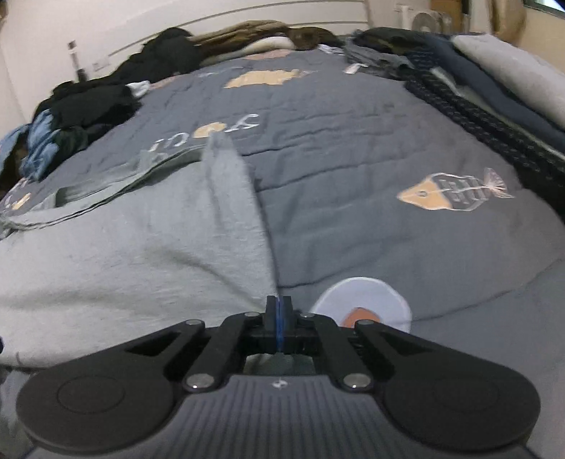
Looking at this photo, what's the depth of the spot at pixel (292,91) (meters)?
That's 0.509 meters.
From the spot at pixel (101,51), how far is the spot at pixel (106,218) (meters)?
~1.835 meters
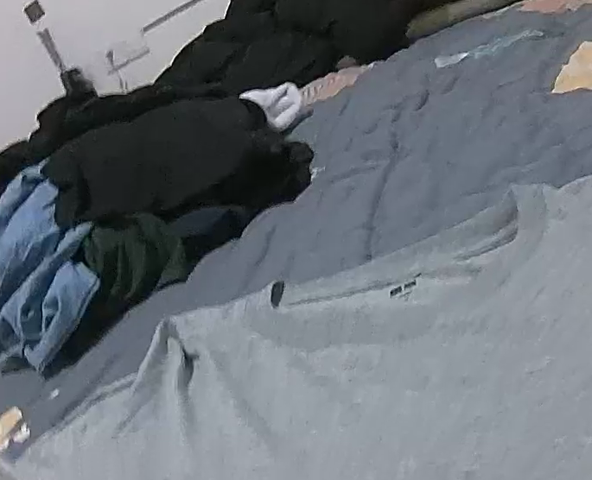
Looking at this photo, what's the depth of the spot at pixel (424,25) (meters)?
That's 1.214 meters.
From the spot at pixel (30,116), how far is the spot at pixel (257,53) (meters)?
~1.027 meters
